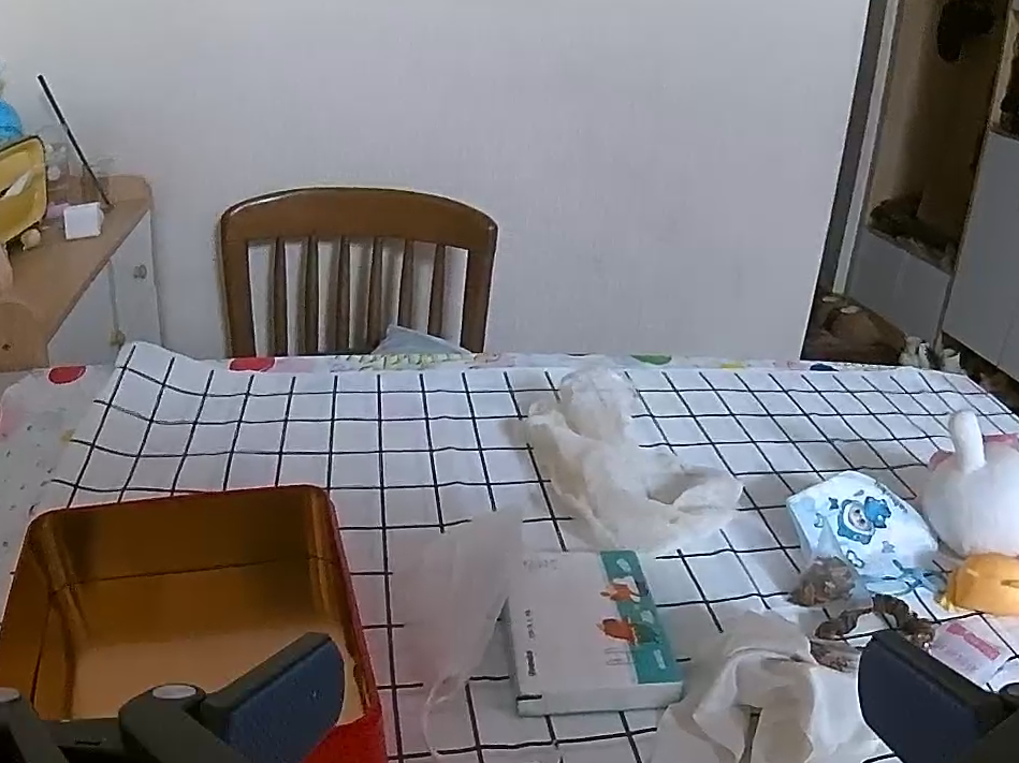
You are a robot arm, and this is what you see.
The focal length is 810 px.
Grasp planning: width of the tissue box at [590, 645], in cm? about 8.3 cm
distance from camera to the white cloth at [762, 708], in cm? about 37.8 cm
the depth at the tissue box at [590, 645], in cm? about 41.2 cm
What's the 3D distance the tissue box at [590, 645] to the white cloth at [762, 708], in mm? about 96 mm
